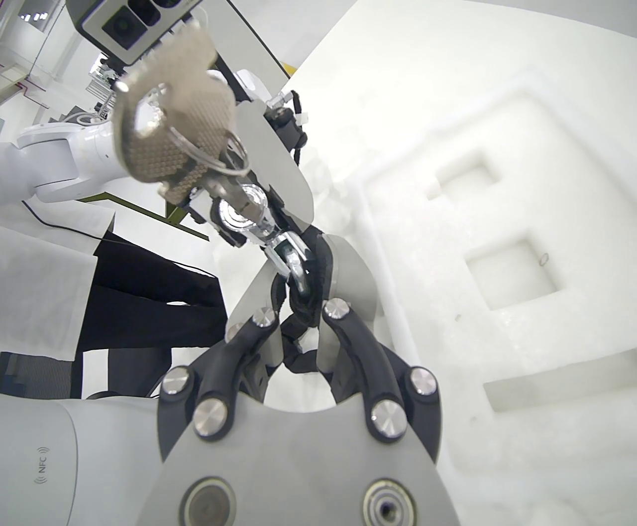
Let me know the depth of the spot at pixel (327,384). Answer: 27.0 cm
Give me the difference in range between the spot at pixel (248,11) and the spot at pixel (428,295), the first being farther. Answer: 294.6 cm
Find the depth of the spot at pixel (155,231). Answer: 222.5 cm
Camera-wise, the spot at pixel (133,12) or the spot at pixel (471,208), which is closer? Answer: The spot at pixel (133,12)
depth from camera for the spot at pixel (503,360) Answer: 16.0 cm
